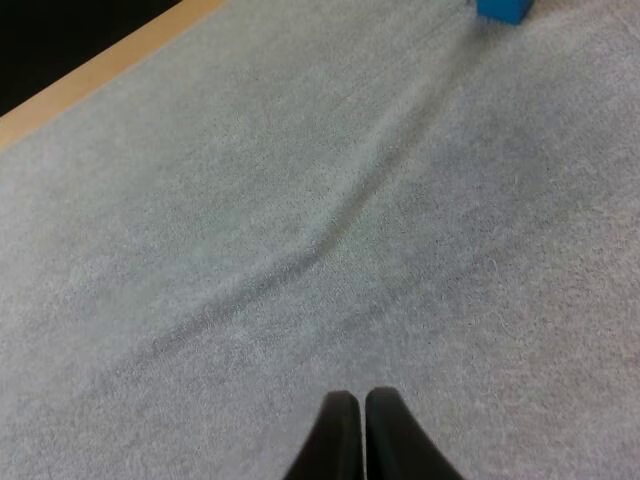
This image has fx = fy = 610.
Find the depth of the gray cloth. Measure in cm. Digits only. 49.5
